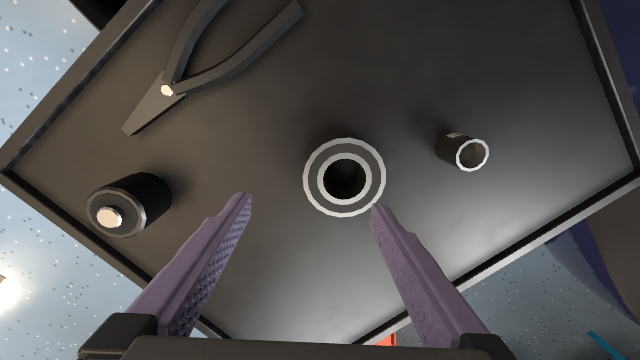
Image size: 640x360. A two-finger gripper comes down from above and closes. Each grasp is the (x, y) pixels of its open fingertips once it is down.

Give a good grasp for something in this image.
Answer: [[106, 170], [160, 231]]

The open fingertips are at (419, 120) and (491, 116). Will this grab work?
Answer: No

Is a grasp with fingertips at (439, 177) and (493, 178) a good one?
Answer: No

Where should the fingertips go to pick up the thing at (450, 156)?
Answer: [[440, 172], [465, 123]]

